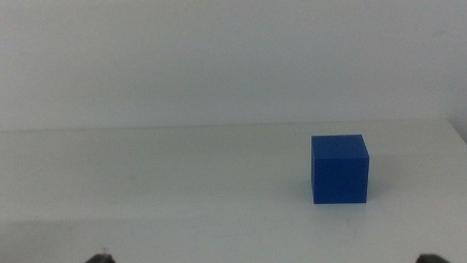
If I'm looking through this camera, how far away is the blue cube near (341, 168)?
~43.4 cm
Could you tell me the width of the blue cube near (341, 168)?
~5.1 cm
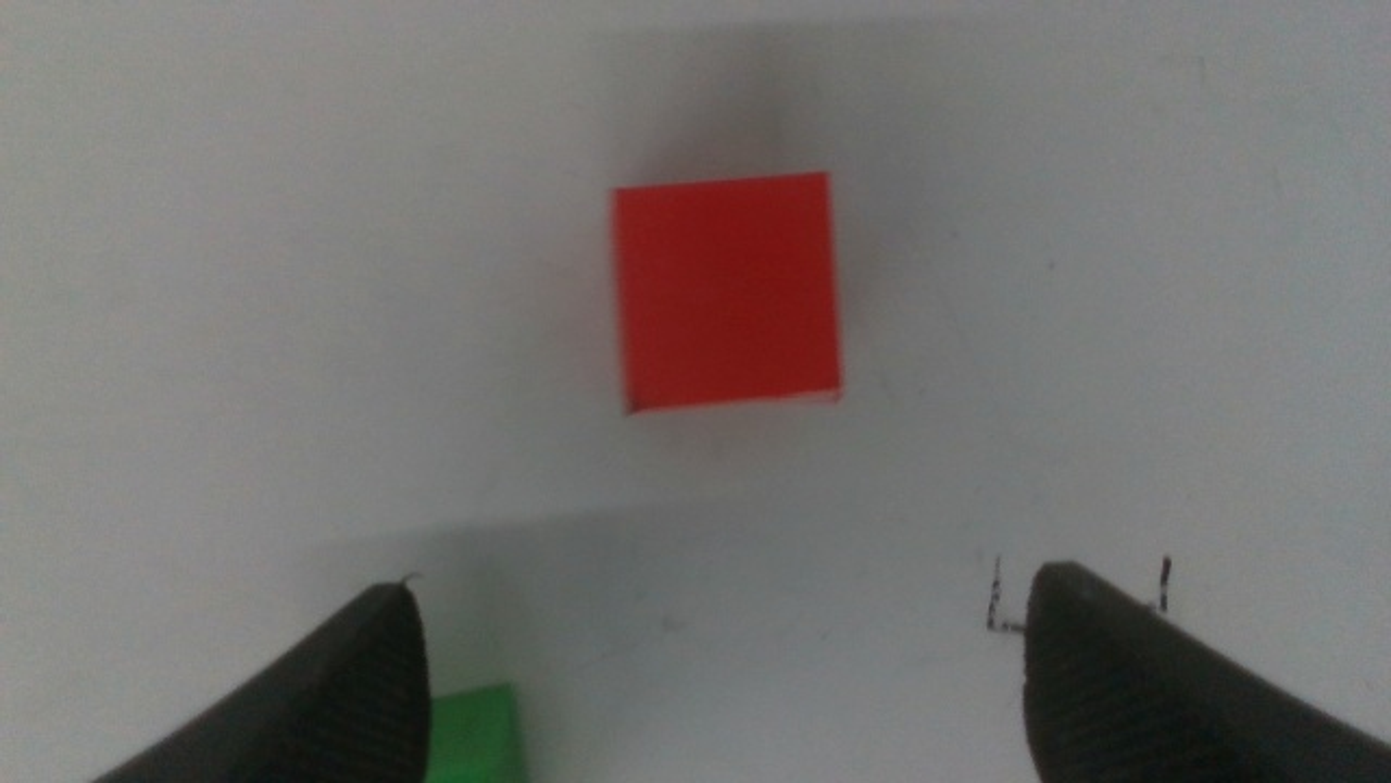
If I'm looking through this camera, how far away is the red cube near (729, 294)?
~21.9 cm
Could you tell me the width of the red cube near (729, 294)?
~5.0 cm
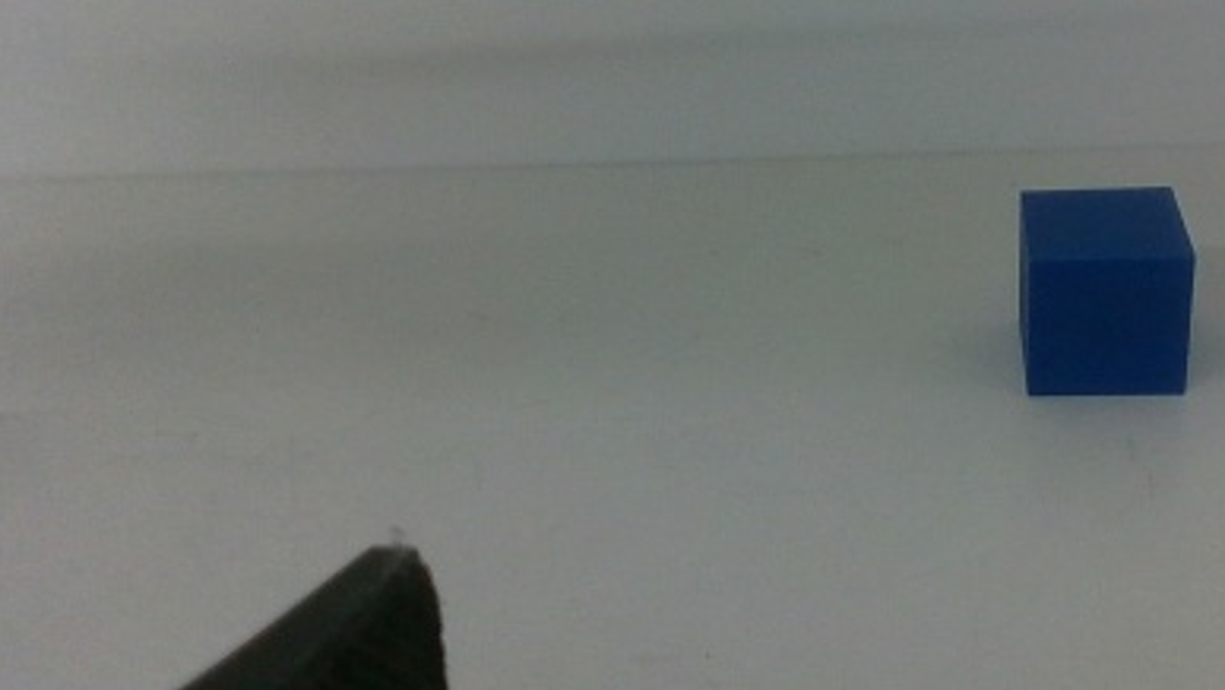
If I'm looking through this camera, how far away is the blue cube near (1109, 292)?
~43.4 cm
